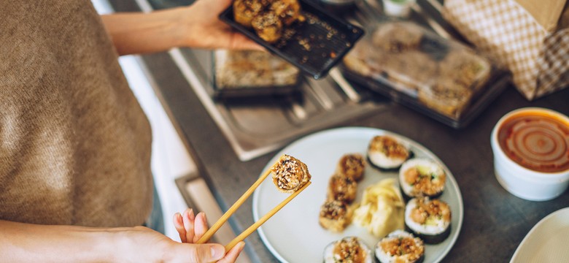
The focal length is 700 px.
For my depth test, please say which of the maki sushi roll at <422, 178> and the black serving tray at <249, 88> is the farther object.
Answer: the black serving tray
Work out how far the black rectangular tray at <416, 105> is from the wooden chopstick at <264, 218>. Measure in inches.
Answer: 12.9 in
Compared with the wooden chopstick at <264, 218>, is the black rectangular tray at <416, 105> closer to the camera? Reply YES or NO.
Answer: NO
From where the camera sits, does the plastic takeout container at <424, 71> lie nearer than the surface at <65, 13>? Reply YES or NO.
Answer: NO
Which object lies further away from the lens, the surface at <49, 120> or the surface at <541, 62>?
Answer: the surface at <541, 62>
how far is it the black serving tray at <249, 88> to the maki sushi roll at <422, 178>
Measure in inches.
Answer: 11.0 in
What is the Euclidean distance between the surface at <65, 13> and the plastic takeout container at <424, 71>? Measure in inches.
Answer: 18.6 in
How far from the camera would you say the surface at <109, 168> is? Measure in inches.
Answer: 32.2 in
